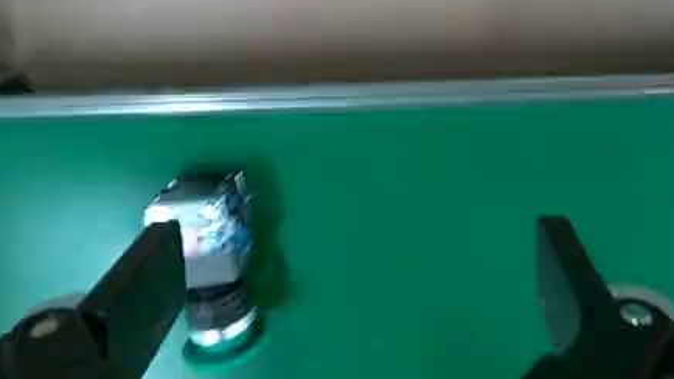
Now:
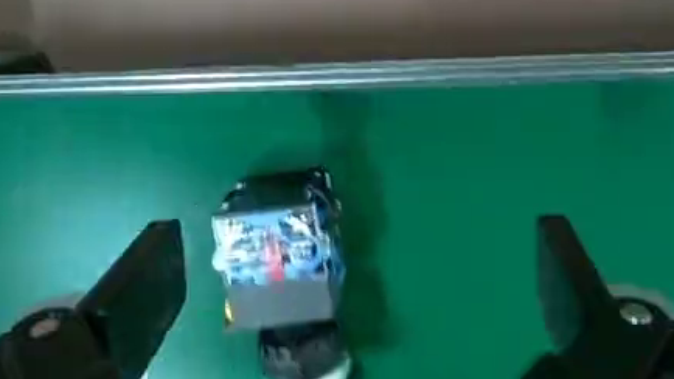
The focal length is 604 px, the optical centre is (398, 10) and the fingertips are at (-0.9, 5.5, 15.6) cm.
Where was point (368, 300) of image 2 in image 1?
[274, 269]
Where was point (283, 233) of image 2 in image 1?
[198, 219]
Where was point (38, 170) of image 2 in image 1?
[20, 181]
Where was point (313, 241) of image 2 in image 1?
[221, 225]
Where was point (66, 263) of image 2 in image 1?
[40, 263]
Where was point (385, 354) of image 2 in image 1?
[287, 310]
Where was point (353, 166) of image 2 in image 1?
[260, 168]
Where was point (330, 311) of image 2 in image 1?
[235, 276]
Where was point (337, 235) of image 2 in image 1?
[245, 220]
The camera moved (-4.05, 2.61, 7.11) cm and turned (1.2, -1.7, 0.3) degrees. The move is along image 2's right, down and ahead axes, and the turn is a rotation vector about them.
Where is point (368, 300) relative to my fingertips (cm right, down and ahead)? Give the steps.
Match in image 1: (274, 269)
Lens distortion: small
Without the rotation = (274, 269) rotated by (-1.2, 1.7, -0.3) degrees = (293, 283)
Disparity in x = 293 - 368 = -75 px
Pixels from centre = 293 - 398 = -105 px
Depth = (focal length · move right - pixels from centre · move ahead) / disparity = (604 · (-4.05) - (-105) · 7.11) / (-75) = (-2446.2 - (-746.55)) / (-75) = -1699.65 / (-75) = 22.7 cm
Right of the camera = (x - centre x) · depth / focal length = (368 - 398) · 22.7 / 604 = -1.1 cm
Down from the camera = (y - centre y) · depth / focal length = (300 - 10) · 22.7 / 604 = 10.9 cm
Offset = (right, down, depth) - fingertips = (-1.1, 10.9, 22.7) - (-0.9, 5.5, 15.6) = (-0.2, 5.4, 7.1) cm
Between the fingers? no
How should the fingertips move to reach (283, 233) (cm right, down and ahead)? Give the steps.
Match in image 1: (198, 219)
Lens distortion: small
Without the rotation = (198, 219) rotated by (-1.2, 1.7, -0.3) degrees = (217, 232)
Disparity in x = 217 - 283 = -66 px
Pixels from centre = 217 - 398 = -181 px
Depth = (focal length · move right - pixels from centre · move ahead) / disparity = (604 · (-4.05) - (-181) · 7.11) / (-66) = (-2446.2 - (-1286.91)) / (-66) = -1159.29 / (-66) = 17.6 cm
Right of the camera = (x - centre x) · depth / focal length = (283 - 398) · 17.6 / 604 = -3.4 cm
Down from the camera = (y - centre y) · depth / focal length = (233 - 10) · 17.6 / 604 = 6.5 cm
Offset = (right, down, depth) - fingertips = (-3.4, 6.5, 17.6) - (-0.9, 5.5, 15.6) = (-2.5, 1.0, 2.0) cm
Between the fingers? no
